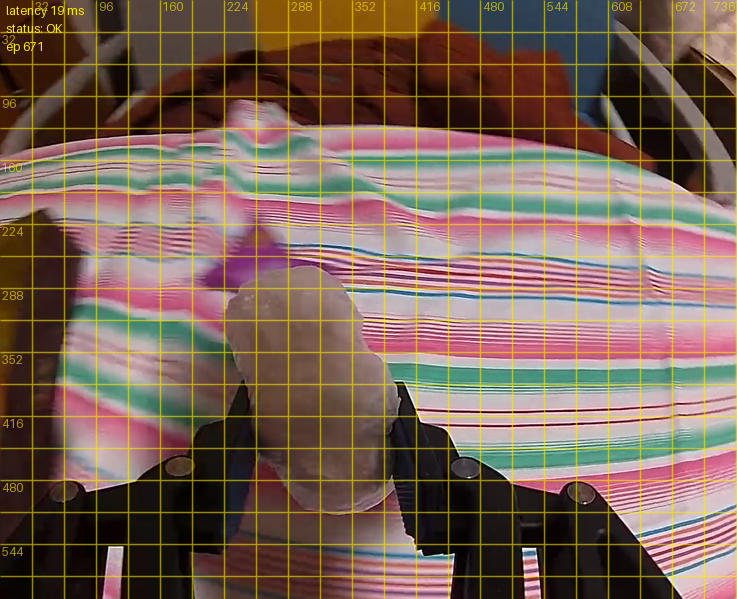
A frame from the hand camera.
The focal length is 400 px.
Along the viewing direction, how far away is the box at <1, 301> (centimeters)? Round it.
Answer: 17cm.
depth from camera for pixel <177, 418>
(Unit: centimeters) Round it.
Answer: 19cm.
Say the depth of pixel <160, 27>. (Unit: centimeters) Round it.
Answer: 68cm.
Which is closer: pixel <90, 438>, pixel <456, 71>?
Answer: Pixel <90, 438>.
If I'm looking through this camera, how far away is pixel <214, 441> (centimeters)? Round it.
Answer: 8cm.
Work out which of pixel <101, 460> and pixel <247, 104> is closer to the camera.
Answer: Pixel <101, 460>.
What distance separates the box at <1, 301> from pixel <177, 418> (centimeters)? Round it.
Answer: 15cm.
